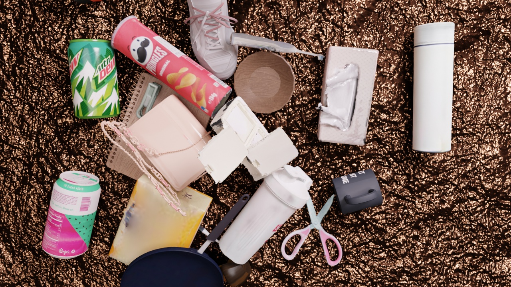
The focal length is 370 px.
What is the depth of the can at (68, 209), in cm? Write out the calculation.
Opposite edges: (80, 171), (62, 258)
Actual size across the line of sight ≈ 18.4 cm
Apparent size = √((80 − 62)² + (258 − 171)²) = 89 px
Distance from the camera = focal length × actual size ÷ apparent size = 370 × 18.4 ÷ 89 = 76.5 cm
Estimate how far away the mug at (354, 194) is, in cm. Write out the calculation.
Opposite edges: (336, 197), (379, 185)
Actual size across the line of sight ≈ 8.4 cm
Apparent size = √((379 − 336)² + (197 − 185)²) = 45 px
Distance from the camera = focal length × actual size ÷ apparent size = 370 × 8.4 ÷ 45 = 69.1 cm
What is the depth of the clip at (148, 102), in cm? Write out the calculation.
Opposite edges: (154, 82), (138, 118)
Actual size across the line of sight ≈ 7.6 cm
Apparent size = √((154 − 138)² + (118 − 82)²) = 39 px
Distance from the camera = focal length × actual size ÷ apparent size = 370 × 7.6 ÷ 39 = 72.1 cm
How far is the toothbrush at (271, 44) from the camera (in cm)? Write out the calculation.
Opposite edges: (230, 39), (325, 56)
Actual size across the line of sight ≈ 17.8 cm
Apparent size = √((325 − 230)² + (56 − 39)²) = 97 px
Distance from the camera = focal length × actual size ÷ apparent size = 370 × 17.8 ÷ 97 = 67.9 cm
